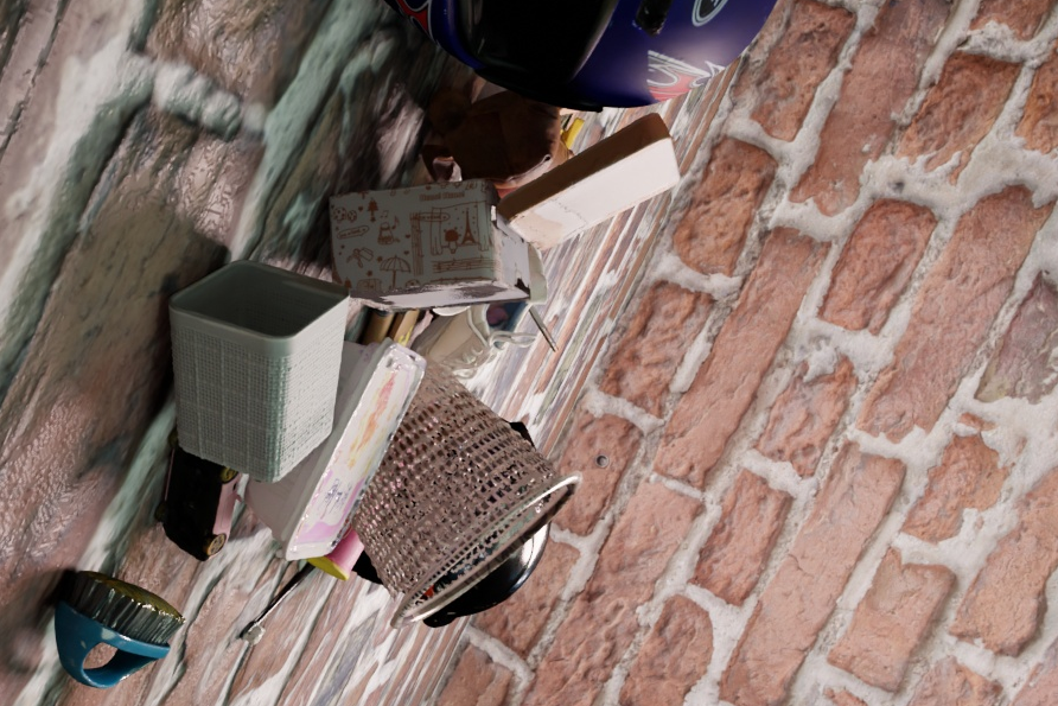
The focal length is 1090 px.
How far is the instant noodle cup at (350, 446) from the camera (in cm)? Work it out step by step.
Edge pixels: (422, 357), (282, 556)
True span across the line of sight ≈ 18.3 cm
Apparent span = sqrt((422 - 282)^2 + (556 - 357)^2) = 243 px
Depth = focal length * true span / apparent span = 1090 * 18.3 / 243 = 82.1 cm
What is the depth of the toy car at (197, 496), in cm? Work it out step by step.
Edge pixels: (173, 430), (205, 560)
True span across the line of sight ≈ 9.6 cm
Apparent span = sqrt((205 - 173)^2 + (560 - 430)^2) = 134 px
Depth = focal length * true span / apparent span = 1090 * 9.6 / 134 = 78.1 cm
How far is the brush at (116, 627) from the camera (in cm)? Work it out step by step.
Edge pixels: (54, 622), (183, 622)
True span across the line of sight ≈ 9.0 cm
Apparent span = 183 - 54 = 129 px
Depth = focal length * true span / apparent span = 1090 * 9.0 / 129 = 76.0 cm
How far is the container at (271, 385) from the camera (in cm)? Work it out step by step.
Edge pixels: (259, 262), (259, 481)
True span across the line of sight ≈ 14.2 cm
Apparent span = 481 - 262 = 219 px
Depth = focal length * true span / apparent span = 1090 * 14.2 / 219 = 70.7 cm
